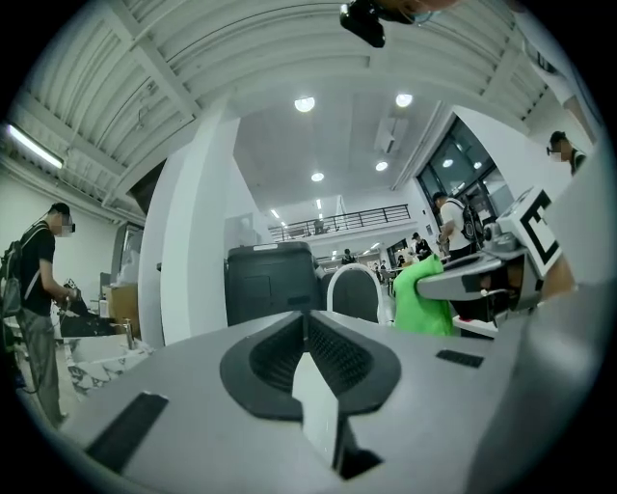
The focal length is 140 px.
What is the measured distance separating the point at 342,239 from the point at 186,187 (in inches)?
227.78

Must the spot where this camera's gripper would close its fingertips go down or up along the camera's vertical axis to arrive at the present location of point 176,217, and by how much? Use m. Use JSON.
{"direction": "up", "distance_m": 0.170}

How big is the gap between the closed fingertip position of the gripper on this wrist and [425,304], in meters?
0.15

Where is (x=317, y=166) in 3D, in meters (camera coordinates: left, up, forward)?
(-0.438, 2.801, 5.046)

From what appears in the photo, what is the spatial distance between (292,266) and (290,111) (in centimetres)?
426.4

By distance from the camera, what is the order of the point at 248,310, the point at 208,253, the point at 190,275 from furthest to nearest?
the point at 248,310
the point at 208,253
the point at 190,275

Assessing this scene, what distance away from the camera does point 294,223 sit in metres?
6.49

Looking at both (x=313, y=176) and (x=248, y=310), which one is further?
(x=313, y=176)

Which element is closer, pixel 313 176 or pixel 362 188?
pixel 313 176

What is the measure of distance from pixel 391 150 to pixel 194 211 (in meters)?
6.11

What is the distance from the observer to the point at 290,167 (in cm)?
496.2

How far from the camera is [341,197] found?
645.2cm

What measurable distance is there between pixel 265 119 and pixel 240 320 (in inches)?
180.70

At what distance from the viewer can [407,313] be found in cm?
15.9

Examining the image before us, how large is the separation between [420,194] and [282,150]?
5.49 meters

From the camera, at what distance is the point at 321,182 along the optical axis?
19.154 ft

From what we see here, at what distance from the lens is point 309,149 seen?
4.36 m

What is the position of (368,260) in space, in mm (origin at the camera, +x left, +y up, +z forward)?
(-2811, -867, 6168)

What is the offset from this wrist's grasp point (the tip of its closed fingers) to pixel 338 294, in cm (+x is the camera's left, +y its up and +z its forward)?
(-21.3, -30.4, 81.9)

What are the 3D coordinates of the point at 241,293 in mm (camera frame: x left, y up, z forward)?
(353, -287, 734)

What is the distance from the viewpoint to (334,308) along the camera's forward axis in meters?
0.93

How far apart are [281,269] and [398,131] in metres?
5.60

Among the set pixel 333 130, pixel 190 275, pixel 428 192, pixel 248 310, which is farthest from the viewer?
pixel 428 192

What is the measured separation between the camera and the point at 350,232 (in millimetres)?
5990

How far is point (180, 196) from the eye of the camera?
0.60 metres

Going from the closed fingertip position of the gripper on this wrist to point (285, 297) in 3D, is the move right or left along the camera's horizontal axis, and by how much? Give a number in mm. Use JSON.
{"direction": "left", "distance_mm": 115}

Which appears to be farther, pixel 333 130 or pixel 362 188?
pixel 362 188
